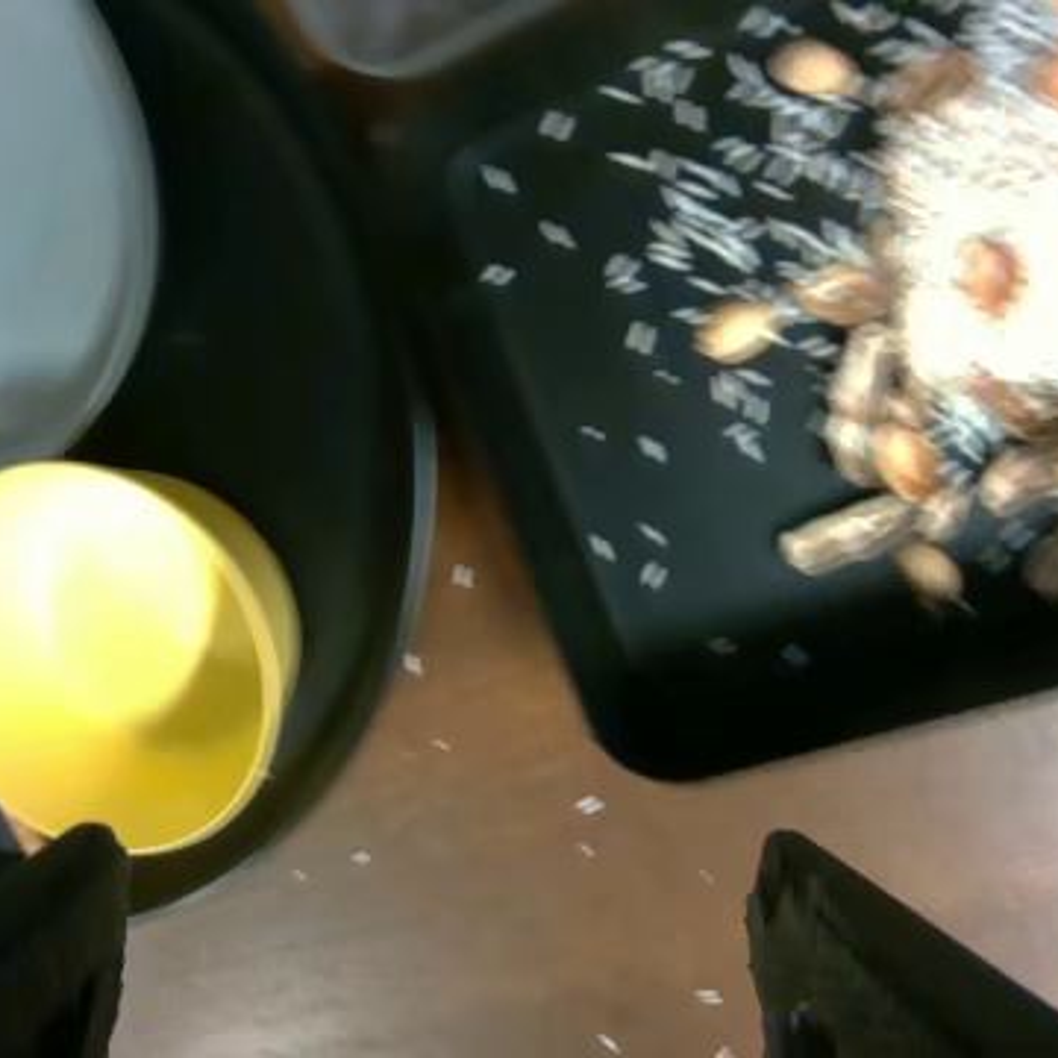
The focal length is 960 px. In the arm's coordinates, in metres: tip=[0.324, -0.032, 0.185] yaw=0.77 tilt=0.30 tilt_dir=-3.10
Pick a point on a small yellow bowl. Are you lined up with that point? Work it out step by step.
Small yellow bowl: at (98, 589)
Going straight down, the gripper lands at: (586, 500)
Error right in the picture ≈ -0.161 m
Error up in the picture ≈ -0.038 m
Picture right, in the arm's axes = (cos(yaw), sin(yaw)) = (cos(0.77), sin(0.77)) = (0.718, 0.696)
Picture up, in the arm's axes = (-sin(yaw), cos(yaw)) = (-0.696, 0.718)
Move = error right × picture right + error up × picture up = -0.161 × (0.718, 0.696) + (-0.038) × (-0.696, 0.718) = (-0.089, -0.139) m
New position = tip + move = (0.324, -0.032) + (-0.089, -0.139) = (0.235, -0.171) m
Length of the move = √((-0.089)² + (-0.139)²) = 0.165 m
Lined up (within 0.02 m)? 0.165 ≥ 0.02, so no
